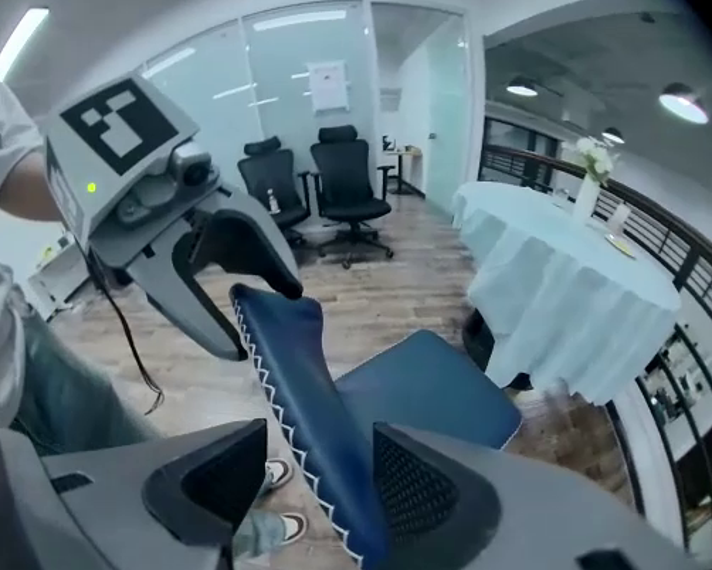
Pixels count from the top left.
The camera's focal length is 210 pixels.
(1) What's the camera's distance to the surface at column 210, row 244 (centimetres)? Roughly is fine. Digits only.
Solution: 17
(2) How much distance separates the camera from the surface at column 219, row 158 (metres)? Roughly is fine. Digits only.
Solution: 1.79
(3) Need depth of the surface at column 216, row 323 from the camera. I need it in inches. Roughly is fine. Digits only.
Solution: 4
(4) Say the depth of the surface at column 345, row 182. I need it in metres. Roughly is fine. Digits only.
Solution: 1.89
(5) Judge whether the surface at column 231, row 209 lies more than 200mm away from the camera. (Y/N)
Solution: N
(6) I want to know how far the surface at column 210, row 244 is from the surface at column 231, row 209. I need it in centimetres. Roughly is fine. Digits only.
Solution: 5
